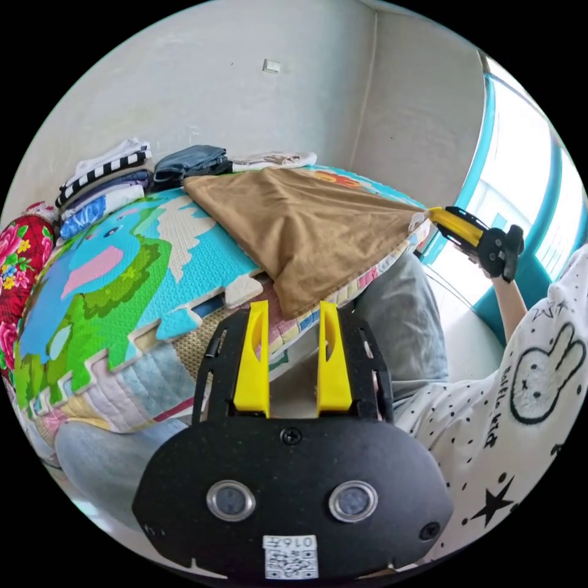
From the lens, point [202, 253] is about 246 mm away.
In camera coordinates, point [233, 346] has a depth of 84 mm.
From the viewpoint of this photo, point [235, 334] is 90 mm away.
Comparing point [339, 362] and point [280, 335], the smaller distance from the camera belongs to point [339, 362].
The z-distance from the camera to point [152, 327] is 176 mm.
The distance from the camera to point [344, 408] comes out to 59 mm.
The distance separating point [344, 408] and point [339, 362] is roughly 22 mm.
